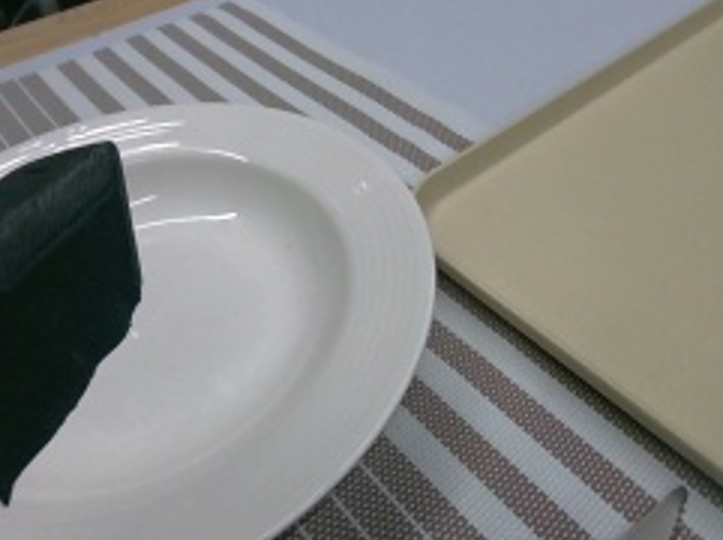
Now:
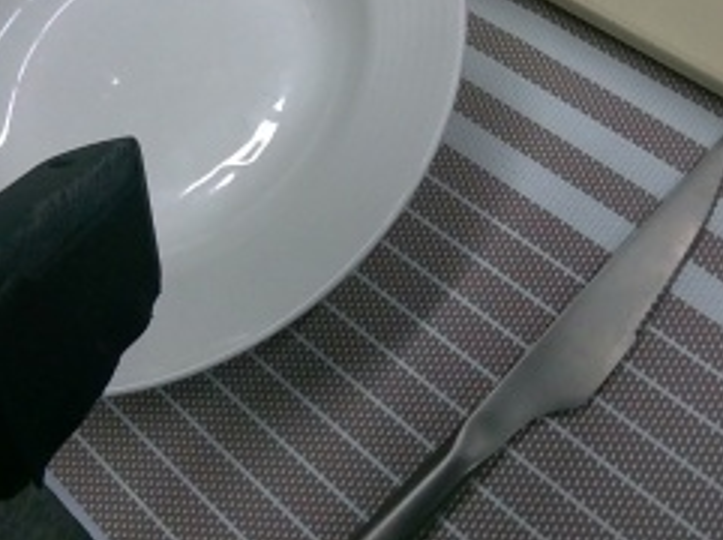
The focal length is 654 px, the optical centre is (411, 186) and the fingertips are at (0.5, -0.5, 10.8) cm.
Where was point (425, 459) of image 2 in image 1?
out of view
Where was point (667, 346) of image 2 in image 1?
out of view
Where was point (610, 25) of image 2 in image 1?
[567, 357]
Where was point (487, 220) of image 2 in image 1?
[417, 533]
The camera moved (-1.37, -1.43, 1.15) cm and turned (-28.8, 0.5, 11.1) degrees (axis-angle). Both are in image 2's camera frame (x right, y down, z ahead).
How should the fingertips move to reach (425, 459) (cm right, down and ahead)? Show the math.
Same point in image 1: out of view, so can't triangulate
Estimated depth ≈ 18.2 cm
Right of the camera = (x − centre x) × depth ÷ focal length = (425 − 411) × 18.2 ÷ 654 = 0.4 cm
Down from the camera = (y − centre y) × depth ÷ focal length = (459 − 186) × 18.2 ÷ 654 = 7.6 cm
Offset = (right, down, depth) − fingertips = (0.4, 7.6, 18.2) − (0.5, -0.5, 10.8) = (-0.1, 8.1, 7.4) cm
Between the fingers? no
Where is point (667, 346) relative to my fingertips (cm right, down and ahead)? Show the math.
Same point in image 1: out of view, so can't triangulate
Estimated depth ≈ 18.6 cm
Right of the camera = (x − centre x) × depth ÷ focal length = (667 − 411) × 18.6 ÷ 654 = 7.3 cm
Down from the camera = (y − centre y) × depth ÷ focal length = (346 − 186) × 18.6 ÷ 654 = 4.6 cm
Offset = (right, down, depth) − fingertips = (7.3, 4.6, 18.6) − (0.5, -0.5, 10.8) = (6.8, 5.1, 7.8) cm
Between the fingers? no
